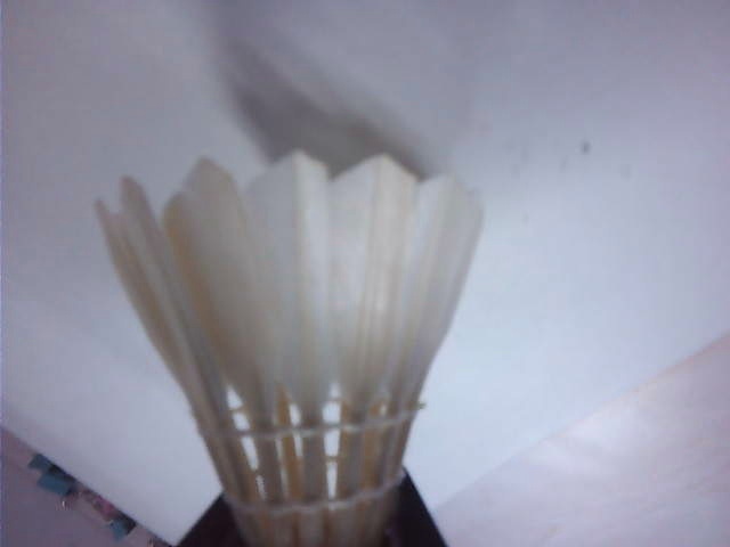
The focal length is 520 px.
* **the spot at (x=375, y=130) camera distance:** 12 centimeters
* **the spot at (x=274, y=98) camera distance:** 12 centimeters
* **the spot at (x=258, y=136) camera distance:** 13 centimeters
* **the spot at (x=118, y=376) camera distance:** 21 centimeters
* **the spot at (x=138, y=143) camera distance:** 14 centimeters
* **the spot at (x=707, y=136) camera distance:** 10 centimeters
